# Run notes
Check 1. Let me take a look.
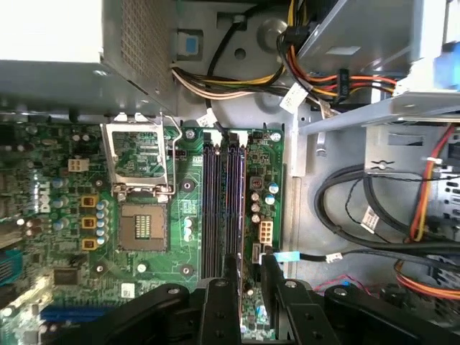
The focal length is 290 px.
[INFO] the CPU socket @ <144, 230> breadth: 4.0cm
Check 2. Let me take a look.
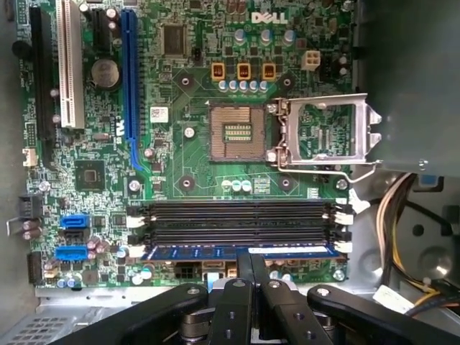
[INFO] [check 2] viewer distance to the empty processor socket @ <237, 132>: 21.0cm
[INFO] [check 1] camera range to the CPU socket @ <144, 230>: 24.3cm
